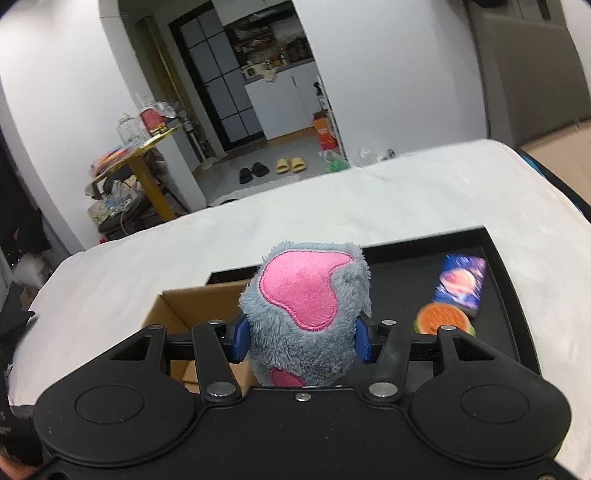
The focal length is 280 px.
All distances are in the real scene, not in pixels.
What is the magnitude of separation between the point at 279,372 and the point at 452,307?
177mm

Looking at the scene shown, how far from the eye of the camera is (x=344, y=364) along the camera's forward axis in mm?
116

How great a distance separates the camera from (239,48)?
221.9 cm

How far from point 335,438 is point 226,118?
3.17m

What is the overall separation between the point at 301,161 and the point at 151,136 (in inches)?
40.77

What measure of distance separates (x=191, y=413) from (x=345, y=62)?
1.38 metres

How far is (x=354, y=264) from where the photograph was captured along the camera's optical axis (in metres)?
0.12

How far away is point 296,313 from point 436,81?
142.2 centimetres

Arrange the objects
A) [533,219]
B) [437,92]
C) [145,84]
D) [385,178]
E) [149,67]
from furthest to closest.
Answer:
[149,67] > [145,84] > [437,92] > [385,178] > [533,219]

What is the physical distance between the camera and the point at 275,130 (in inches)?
94.42

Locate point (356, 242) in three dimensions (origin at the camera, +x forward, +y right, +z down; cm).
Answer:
(38.8, 7.9, -0.1)

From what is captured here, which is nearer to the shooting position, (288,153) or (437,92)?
(437,92)

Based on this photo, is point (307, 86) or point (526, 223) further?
point (307, 86)

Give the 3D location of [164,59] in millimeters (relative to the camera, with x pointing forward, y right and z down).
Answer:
(2280, -1503, -2024)

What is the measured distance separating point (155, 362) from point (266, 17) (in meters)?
2.80

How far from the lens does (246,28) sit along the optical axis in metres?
2.04

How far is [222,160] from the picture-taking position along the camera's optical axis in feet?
8.99

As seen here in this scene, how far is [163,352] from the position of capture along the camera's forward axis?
0.08 m

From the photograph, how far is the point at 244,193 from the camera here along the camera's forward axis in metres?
1.75

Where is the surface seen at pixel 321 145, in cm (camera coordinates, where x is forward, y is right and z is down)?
(203.3, 15.9, -75.0)

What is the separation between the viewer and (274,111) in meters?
2.27

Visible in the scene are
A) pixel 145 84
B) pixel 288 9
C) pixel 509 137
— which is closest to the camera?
pixel 509 137
